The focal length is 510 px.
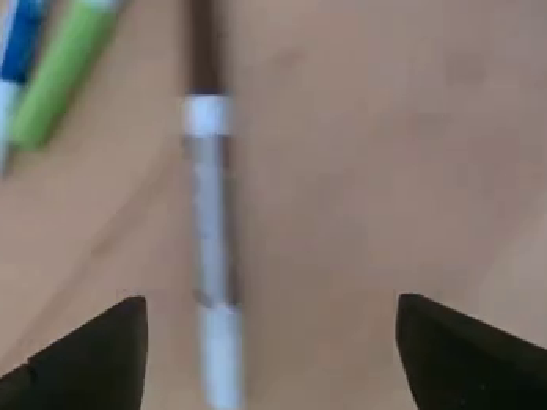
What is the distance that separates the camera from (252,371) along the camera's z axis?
146mm

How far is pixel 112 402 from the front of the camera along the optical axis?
0.260 ft

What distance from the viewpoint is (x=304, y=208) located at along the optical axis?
0.488ft

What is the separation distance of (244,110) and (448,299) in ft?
0.26

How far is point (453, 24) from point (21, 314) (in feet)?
0.50

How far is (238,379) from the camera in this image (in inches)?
5.67

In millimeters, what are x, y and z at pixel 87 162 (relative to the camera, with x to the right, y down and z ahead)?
(-57, -13, 150)

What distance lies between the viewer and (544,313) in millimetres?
147

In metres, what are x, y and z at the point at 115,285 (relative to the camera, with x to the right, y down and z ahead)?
(-0.047, 0.024, 0.147)

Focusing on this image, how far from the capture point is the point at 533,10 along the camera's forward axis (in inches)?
5.98

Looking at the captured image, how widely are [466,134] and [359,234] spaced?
0.04 metres

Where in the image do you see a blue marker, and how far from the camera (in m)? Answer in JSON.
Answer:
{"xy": [16, 46], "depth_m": 0.143}

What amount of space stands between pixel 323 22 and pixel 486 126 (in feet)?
0.18

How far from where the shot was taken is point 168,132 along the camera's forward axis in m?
0.15

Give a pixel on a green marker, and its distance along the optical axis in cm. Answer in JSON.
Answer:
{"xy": [74, 54], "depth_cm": 14.5}

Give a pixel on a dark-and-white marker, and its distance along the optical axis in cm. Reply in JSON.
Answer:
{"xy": [209, 220], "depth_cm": 14.6}

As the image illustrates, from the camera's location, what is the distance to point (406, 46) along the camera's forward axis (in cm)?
15.1
